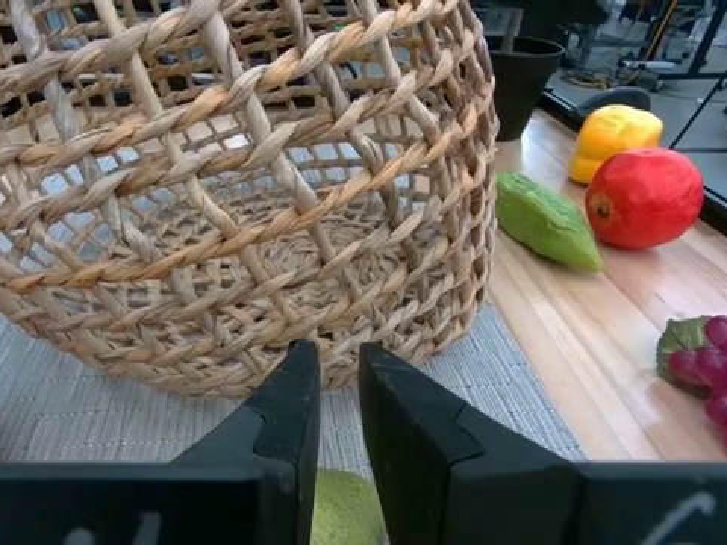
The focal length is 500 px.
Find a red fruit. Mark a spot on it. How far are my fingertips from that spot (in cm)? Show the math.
Where the fingertips would meet: at (345, 356), depth ≈ 10.9 cm
Red fruit: at (645, 189), depth ≈ 35.4 cm
Ahead = object depth − fingertip depth = 35.4 − 10.9 = 24.5 cm
Right of the fingertips ≈ 24.2 cm
Down from the fingertips ≈ -7.9 cm
Distance = √(ahead² + right² + down²) = √(24.5² + 24.2² + (-7.9)²) = 35.3 cm
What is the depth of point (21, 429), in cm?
23.7
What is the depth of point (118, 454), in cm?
22.6
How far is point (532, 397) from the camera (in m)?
0.26
